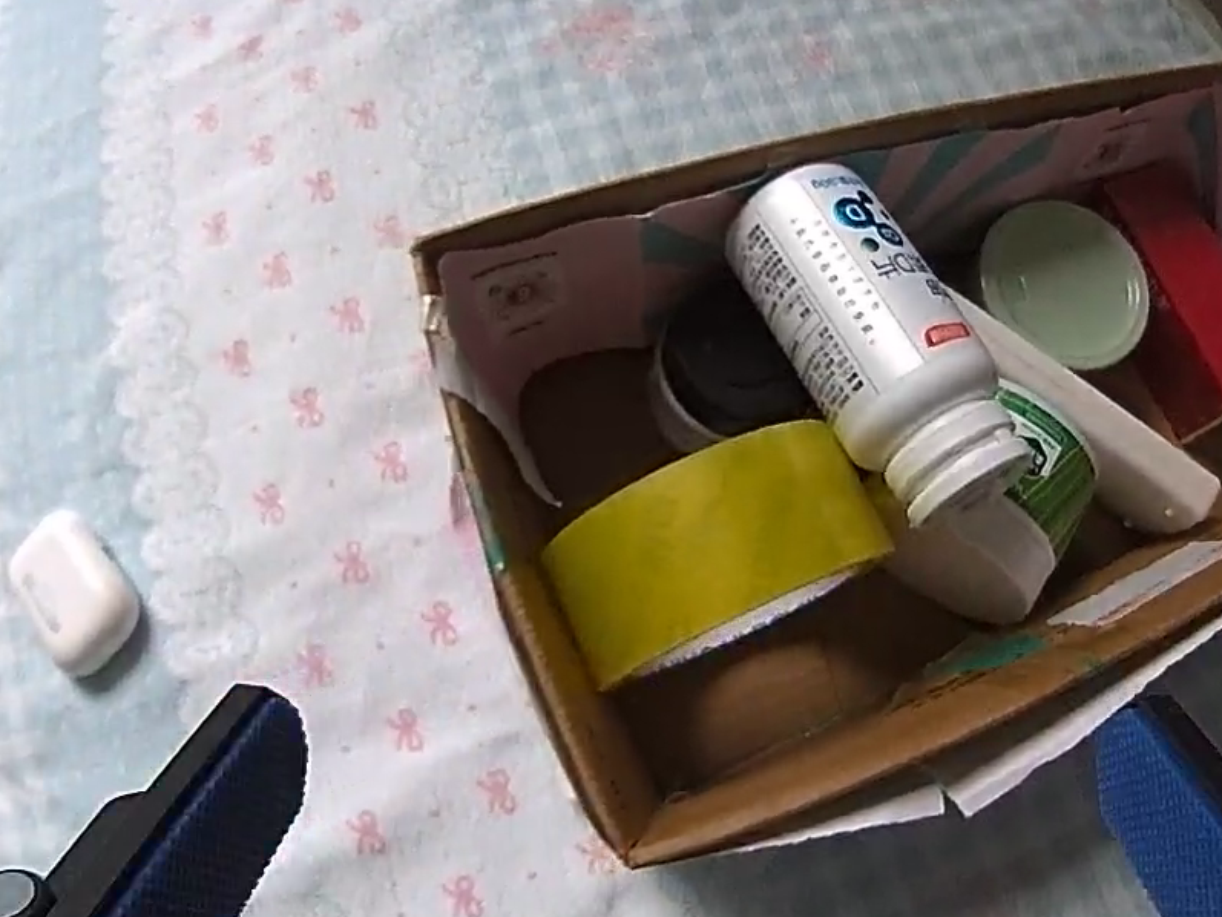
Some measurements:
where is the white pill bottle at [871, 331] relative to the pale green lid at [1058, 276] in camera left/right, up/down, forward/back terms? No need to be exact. 9 centimetres left, 3 centimetres down and 8 centimetres back
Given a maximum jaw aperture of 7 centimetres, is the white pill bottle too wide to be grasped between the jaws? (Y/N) N
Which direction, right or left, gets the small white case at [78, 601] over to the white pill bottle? right
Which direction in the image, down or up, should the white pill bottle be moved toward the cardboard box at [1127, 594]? down
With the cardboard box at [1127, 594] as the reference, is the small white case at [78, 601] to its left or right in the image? left
